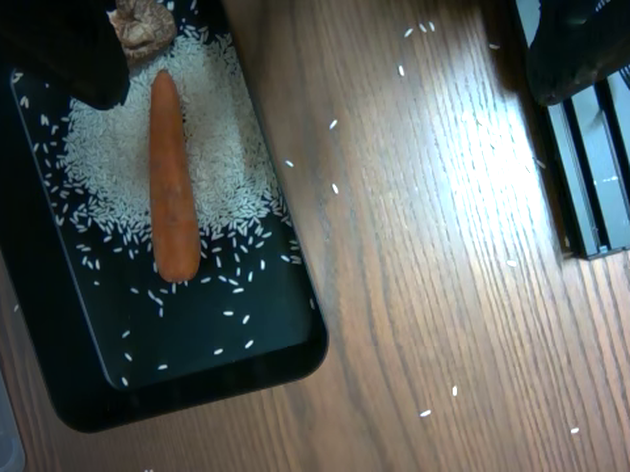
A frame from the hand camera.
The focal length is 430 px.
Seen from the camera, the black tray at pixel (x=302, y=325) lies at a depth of 28.0 cm.
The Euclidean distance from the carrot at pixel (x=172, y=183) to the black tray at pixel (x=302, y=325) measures 12.3 cm.
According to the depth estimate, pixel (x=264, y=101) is 27.7 cm from the camera.
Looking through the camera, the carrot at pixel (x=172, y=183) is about 26.9 cm away.
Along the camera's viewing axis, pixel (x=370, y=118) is 26.6 cm out.
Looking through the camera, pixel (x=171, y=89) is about 27.5 cm away.
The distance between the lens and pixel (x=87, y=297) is 30.5 cm.
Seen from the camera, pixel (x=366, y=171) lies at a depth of 26.9 cm.
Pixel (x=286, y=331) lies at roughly 28.2 cm from the camera.
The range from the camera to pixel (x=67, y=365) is 28.4 cm.
